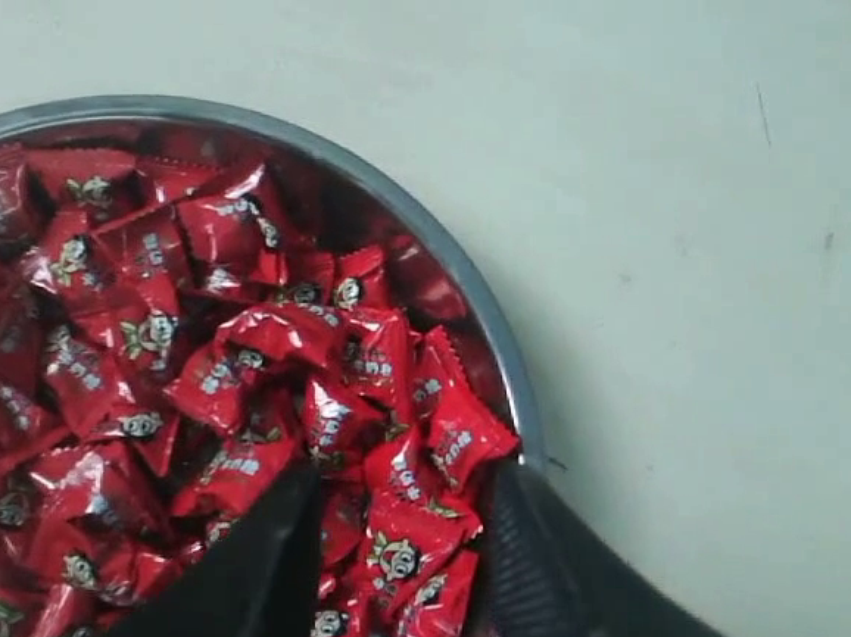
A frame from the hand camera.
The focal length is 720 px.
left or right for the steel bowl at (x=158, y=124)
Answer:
left
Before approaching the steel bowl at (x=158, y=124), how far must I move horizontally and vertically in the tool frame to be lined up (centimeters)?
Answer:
7.5 centimeters to the left / 5.0 centimeters up
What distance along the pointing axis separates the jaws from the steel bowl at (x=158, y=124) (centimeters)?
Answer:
about 12.8 centimeters
